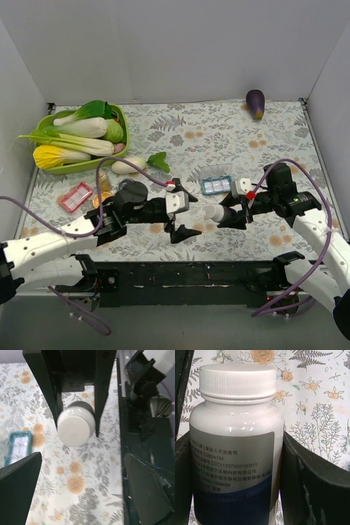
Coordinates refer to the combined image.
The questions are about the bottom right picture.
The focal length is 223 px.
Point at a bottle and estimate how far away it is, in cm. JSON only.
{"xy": [238, 383], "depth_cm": 9.6}
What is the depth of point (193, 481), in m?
0.121
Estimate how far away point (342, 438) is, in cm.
31.7
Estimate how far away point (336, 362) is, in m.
0.368
